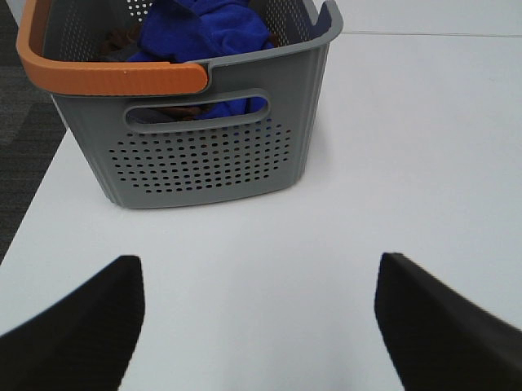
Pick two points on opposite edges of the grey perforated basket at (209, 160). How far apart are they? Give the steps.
True span ≈ 24.1 cm
Opposite edges: (95, 175), (324, 68)
Apparent span = √((324 - 95)² + (175 - 68)²) = 253 px
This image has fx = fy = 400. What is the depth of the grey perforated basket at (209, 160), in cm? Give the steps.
Distance from the camera = focal length × true span / apparent span = 400 × 24.1 / 253 = 38.1 cm
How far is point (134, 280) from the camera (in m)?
0.11
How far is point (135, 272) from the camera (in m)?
0.11
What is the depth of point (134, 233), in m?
0.43
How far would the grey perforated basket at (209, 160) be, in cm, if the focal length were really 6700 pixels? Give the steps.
Distance from the camera = focal length × true span / apparent span = 6700 × 24.1 / 253 = 638.2 cm
